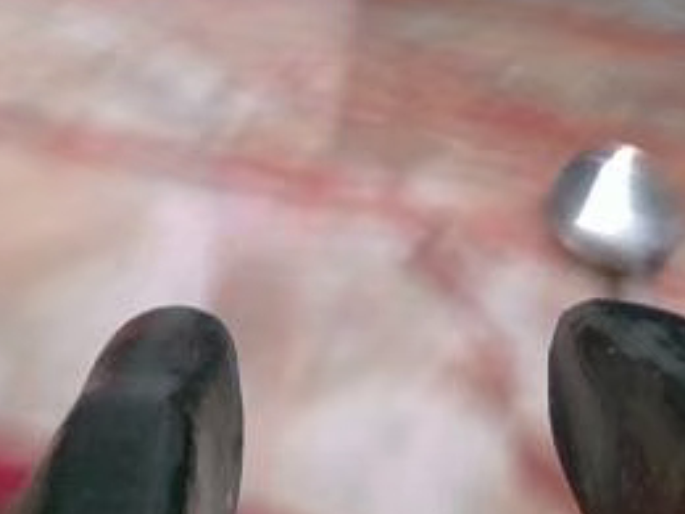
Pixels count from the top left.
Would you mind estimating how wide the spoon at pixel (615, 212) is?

About 1.8 in

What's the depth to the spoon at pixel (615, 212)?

About 13.2 in

